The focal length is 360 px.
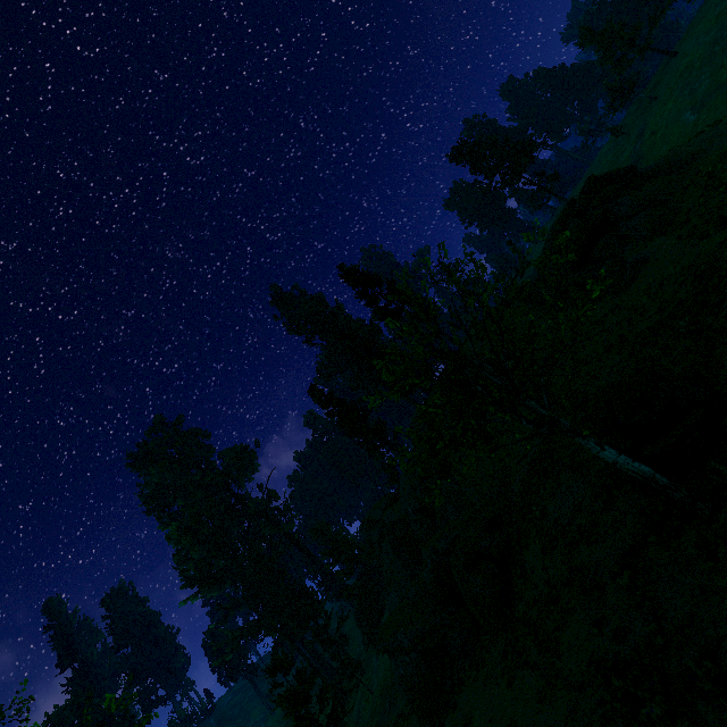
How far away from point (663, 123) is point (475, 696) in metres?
59.5

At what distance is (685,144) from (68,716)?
422 ft

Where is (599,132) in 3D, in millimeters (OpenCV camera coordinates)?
(50902, -49921, 78500)

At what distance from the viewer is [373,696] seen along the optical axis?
41.4 m

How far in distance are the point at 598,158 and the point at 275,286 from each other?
64.3m

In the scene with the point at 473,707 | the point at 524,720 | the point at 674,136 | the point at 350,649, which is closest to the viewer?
the point at 524,720

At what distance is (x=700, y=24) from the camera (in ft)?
146

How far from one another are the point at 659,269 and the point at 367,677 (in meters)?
61.3

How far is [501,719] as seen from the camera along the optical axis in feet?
47.5

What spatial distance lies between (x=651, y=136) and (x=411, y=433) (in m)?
58.0

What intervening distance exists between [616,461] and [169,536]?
83847mm

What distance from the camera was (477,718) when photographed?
16641mm

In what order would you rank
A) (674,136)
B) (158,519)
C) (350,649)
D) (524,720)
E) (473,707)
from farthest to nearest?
(158,519), (350,649), (674,136), (473,707), (524,720)

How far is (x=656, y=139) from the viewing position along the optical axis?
43.8 metres

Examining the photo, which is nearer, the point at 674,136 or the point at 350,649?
the point at 674,136

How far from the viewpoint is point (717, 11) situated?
40250 mm

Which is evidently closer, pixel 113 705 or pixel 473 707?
pixel 113 705

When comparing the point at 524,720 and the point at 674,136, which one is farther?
the point at 674,136

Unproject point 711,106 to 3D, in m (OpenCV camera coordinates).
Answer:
(32.72, -24.18, 34.16)

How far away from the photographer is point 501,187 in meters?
52.2

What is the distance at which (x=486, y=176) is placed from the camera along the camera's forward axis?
53.2 m

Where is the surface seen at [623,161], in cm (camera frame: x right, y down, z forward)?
(3626, -2817, 5078)

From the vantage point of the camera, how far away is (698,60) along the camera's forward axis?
39375 mm
